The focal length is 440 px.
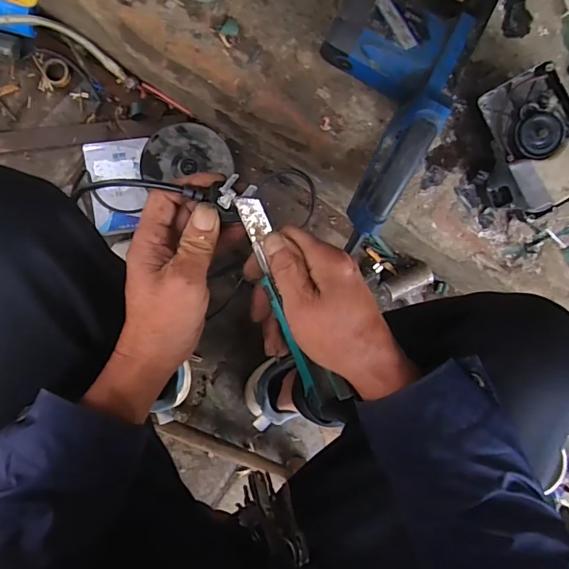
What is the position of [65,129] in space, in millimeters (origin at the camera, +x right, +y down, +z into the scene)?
(-357, -253, 695)

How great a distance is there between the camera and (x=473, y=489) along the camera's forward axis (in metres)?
0.29

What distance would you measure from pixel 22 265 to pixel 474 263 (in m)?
0.62

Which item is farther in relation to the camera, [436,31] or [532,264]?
[532,264]

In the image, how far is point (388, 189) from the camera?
20.96 inches

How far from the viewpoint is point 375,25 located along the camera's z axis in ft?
1.71

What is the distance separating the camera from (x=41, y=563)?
0.860 feet

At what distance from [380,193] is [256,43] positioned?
0.28 m

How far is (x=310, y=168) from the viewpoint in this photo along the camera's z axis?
66.2 centimetres

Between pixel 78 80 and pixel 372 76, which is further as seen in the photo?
pixel 78 80

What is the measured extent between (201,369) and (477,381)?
535mm

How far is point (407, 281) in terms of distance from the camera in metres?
0.80

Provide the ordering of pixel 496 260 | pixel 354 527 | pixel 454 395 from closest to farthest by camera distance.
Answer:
1. pixel 454 395
2. pixel 354 527
3. pixel 496 260

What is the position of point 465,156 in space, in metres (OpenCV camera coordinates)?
(0.275, -0.195, 0.667)

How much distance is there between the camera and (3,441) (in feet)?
0.89

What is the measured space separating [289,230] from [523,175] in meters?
0.48

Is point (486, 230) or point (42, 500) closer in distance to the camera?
point (42, 500)

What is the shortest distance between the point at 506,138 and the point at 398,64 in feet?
0.76

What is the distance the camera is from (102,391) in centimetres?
30.1

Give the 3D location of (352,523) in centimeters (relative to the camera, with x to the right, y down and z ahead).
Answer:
(5.7, 19.9, 38.6)

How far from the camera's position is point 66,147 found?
700 millimetres

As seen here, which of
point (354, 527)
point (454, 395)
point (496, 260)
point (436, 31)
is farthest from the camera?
point (496, 260)

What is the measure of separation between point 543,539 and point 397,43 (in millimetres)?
513
